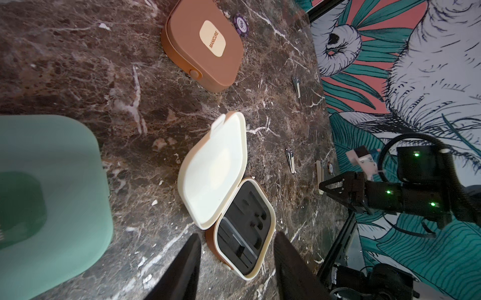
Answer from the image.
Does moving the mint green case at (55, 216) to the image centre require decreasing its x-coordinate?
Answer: No.
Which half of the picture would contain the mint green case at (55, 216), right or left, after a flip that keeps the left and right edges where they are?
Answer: Left.
